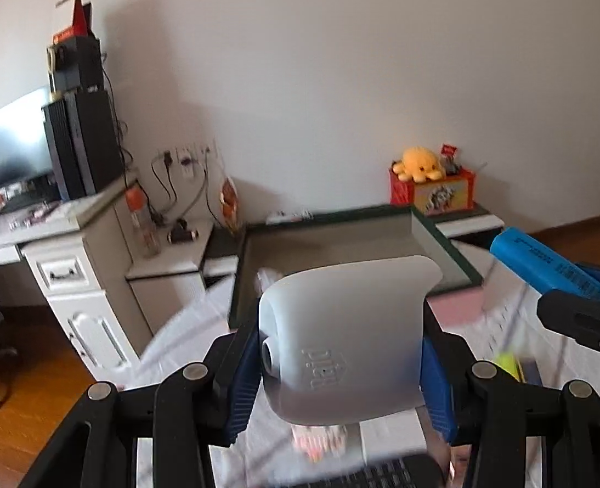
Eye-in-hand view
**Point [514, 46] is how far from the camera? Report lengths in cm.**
120.7 centimetres

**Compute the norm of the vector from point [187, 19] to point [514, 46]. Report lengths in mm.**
1531 millimetres

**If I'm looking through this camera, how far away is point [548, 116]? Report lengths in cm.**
137.4 centimetres

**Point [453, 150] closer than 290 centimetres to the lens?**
Yes

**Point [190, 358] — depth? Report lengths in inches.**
14.3 inches

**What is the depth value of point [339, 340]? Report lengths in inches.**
3.3 inches

